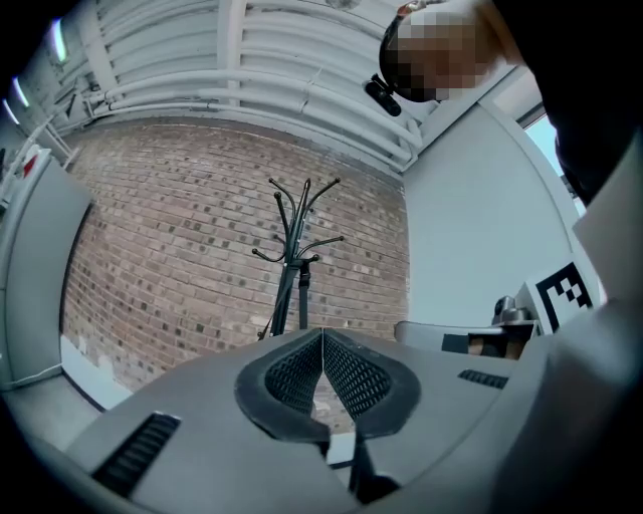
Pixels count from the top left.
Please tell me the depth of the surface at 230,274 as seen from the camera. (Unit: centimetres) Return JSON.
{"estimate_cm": 72.6}
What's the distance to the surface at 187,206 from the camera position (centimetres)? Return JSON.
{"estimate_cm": 71.6}
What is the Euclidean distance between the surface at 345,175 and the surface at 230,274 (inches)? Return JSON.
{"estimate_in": 43.9}
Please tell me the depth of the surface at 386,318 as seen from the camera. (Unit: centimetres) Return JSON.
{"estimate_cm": 95.4}
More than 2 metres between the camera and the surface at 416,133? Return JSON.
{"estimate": false}
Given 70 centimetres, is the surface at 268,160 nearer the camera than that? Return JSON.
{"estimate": false}
